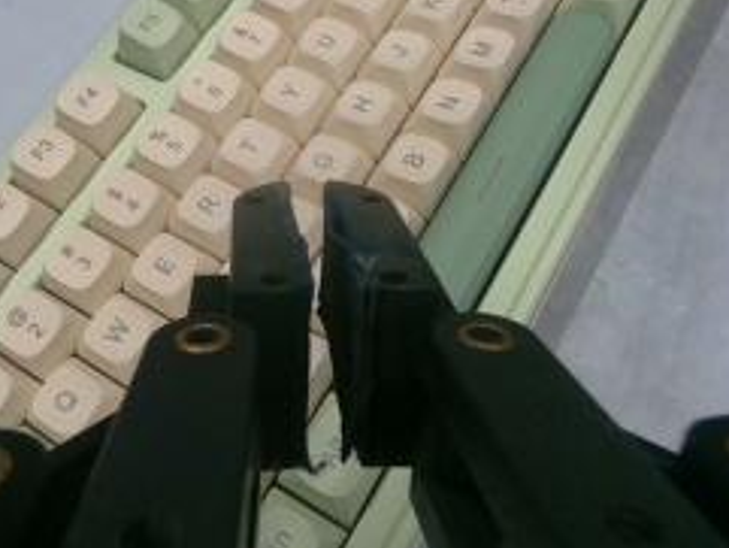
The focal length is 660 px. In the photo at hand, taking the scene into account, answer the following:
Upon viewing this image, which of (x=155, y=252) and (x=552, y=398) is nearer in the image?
(x=552, y=398)

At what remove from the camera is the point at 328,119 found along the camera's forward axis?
0.552 feet

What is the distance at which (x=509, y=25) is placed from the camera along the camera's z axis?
179 millimetres

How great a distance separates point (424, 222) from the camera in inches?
6.30

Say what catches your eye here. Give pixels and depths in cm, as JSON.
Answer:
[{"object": "letter keys", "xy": [210, 213], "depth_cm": 15.6}]

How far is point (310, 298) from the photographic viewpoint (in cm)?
8.4

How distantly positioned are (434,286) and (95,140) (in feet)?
0.389

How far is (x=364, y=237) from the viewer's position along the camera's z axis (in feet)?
0.313

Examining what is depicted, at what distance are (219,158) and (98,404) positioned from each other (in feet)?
0.218

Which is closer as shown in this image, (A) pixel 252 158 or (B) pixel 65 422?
(B) pixel 65 422

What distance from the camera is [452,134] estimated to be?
16.5 centimetres

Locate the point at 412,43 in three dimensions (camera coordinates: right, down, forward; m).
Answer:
(0.012, -0.060, 0.175)

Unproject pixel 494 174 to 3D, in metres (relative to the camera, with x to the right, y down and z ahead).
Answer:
(0.029, -0.023, 0.159)

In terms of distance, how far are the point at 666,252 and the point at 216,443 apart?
0.150m

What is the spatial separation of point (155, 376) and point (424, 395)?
3.6cm

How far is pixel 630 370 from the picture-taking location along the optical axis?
0.166 meters

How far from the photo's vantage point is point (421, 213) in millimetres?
159

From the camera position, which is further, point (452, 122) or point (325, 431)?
point (452, 122)
